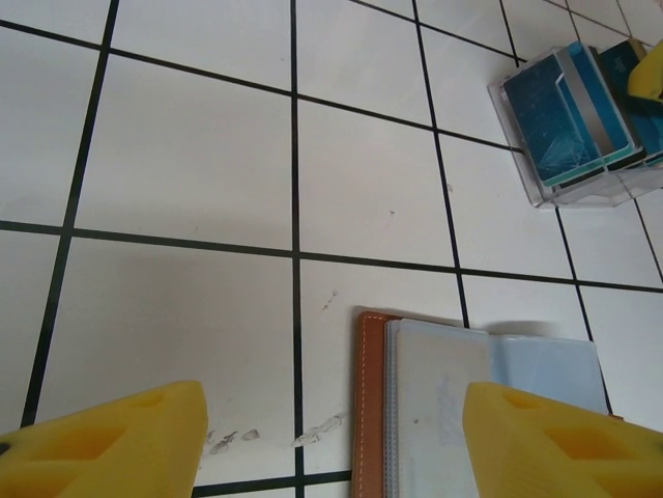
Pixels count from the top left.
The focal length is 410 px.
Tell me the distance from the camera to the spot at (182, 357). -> 0.169m
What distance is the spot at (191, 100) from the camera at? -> 0.213m
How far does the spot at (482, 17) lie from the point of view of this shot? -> 0.351m
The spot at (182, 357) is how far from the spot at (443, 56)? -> 0.280m
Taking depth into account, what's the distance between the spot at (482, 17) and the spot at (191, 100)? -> 0.276m
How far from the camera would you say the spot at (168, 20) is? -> 0.225m
